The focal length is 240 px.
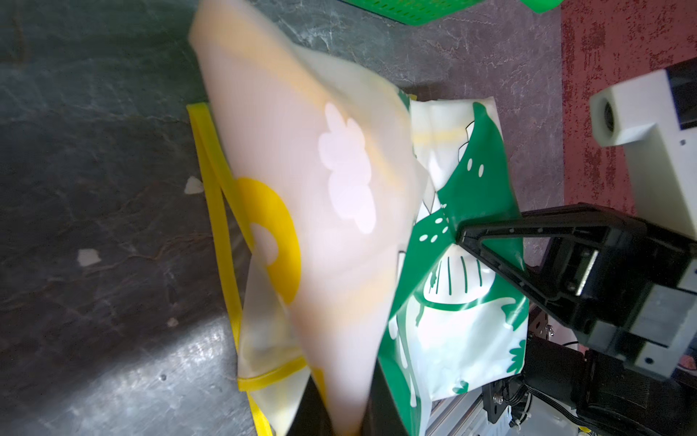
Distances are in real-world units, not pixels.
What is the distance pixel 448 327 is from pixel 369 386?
14.2cm

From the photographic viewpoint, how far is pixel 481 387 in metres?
0.30

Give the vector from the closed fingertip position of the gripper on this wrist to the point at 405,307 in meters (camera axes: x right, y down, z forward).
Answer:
(0.038, 0.005, 0.064)

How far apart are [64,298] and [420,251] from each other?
0.18 m

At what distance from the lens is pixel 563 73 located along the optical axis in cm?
49.3

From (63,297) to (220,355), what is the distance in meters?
0.07

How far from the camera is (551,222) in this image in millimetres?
161

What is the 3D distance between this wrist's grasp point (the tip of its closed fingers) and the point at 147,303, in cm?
9.6

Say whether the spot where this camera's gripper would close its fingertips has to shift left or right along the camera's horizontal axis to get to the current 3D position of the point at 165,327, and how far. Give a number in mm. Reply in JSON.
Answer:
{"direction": "left", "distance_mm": 88}

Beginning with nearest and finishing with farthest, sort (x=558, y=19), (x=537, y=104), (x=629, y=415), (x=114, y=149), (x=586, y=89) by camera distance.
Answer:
1. (x=114, y=149)
2. (x=629, y=415)
3. (x=537, y=104)
4. (x=558, y=19)
5. (x=586, y=89)

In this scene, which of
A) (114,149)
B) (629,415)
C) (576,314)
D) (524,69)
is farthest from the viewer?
(524,69)

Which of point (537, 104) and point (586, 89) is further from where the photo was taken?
point (586, 89)

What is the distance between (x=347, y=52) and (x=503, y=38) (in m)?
0.26

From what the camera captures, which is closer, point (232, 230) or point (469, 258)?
point (232, 230)

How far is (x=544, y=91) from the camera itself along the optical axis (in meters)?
0.40

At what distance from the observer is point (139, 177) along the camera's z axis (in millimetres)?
112

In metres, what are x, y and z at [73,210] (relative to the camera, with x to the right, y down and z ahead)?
(-0.112, -0.002, 0.100)

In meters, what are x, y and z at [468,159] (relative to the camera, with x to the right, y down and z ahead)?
(0.095, -0.041, 0.190)

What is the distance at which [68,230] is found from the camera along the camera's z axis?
99mm

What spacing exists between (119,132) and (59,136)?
0.73 inches

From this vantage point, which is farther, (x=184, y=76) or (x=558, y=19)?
(x=558, y=19)

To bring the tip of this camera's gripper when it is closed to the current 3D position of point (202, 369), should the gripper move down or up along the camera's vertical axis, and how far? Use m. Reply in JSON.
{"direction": "down", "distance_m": 0.025}

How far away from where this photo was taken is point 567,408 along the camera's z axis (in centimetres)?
30.2

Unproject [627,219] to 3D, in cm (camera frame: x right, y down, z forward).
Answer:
(17.3, 0.2, 15.0)

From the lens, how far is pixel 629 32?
0.41m

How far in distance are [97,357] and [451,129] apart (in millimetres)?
233

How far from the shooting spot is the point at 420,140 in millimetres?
167
